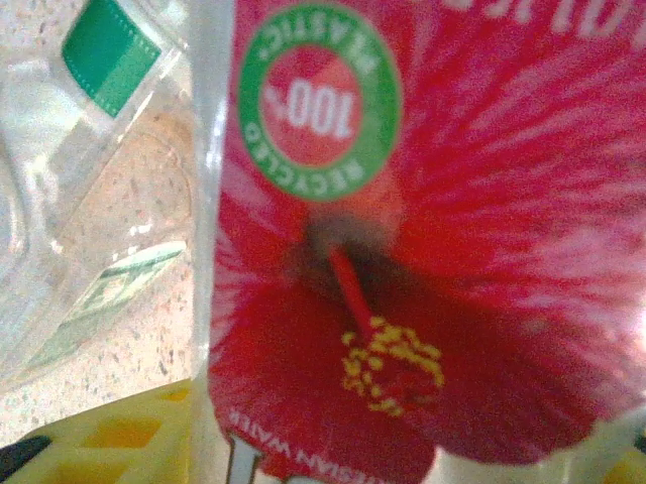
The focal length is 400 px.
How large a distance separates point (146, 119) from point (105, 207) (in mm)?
40

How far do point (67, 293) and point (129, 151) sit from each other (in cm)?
7.3

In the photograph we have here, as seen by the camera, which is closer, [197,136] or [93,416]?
[93,416]

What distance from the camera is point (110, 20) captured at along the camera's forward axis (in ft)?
0.24

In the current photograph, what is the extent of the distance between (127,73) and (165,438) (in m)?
0.07

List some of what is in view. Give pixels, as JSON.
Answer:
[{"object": "red-label bottle", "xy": [404, 251]}]

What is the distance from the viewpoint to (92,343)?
0.17 metres

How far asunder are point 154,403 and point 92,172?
111 mm

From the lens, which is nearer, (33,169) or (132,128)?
(132,128)

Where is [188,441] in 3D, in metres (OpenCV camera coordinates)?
(-0.022, 0.031, 0.063)

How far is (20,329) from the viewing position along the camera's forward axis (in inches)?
7.35

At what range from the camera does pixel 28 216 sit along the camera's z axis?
0.553ft

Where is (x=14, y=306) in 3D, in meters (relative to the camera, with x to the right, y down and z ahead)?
(-0.146, 0.028, 0.185)

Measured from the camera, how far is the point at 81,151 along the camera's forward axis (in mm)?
149

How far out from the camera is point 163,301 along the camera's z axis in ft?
0.49

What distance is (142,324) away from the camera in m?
0.16

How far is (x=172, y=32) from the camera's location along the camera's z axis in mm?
125

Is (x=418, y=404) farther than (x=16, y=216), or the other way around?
(x=16, y=216)
